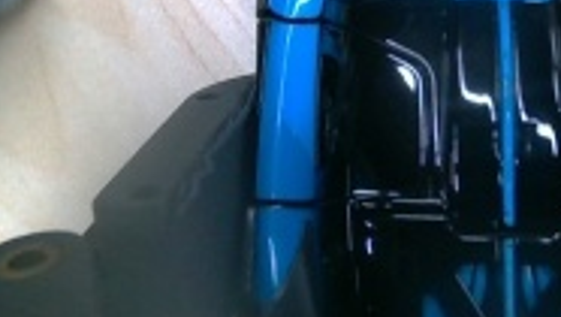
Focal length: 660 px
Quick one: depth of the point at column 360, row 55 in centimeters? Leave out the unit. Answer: 7.2
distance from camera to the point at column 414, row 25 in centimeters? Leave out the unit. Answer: 6.9
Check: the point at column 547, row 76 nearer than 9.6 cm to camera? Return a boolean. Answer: True
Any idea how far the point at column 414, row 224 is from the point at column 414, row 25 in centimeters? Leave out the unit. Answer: 2.1
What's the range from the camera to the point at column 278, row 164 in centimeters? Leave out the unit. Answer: 7.5
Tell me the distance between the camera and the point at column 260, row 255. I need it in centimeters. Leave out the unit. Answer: 7.3
